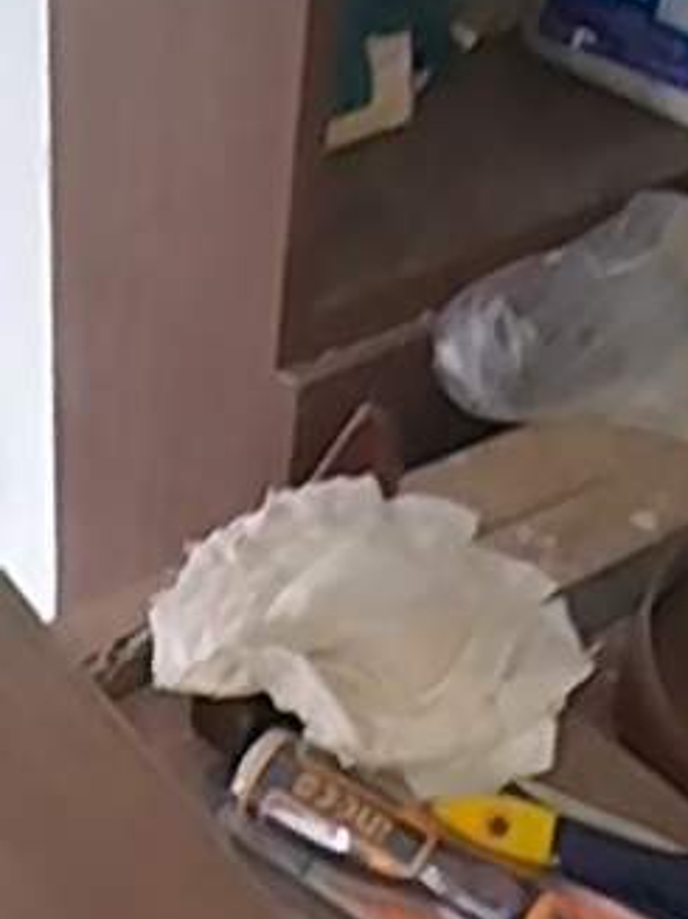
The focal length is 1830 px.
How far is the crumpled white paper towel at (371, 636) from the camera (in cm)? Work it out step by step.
Edge pixels: (154, 594), (553, 762)
Actual span ≈ 18.7 cm
Span in the image = sqrt((553 - 154)^2 + (762 - 594)^2) = 433 px
Distance from the camera = focal length * actual span / span in the image = 1830 * 18.7 / 433 = 79.0 cm
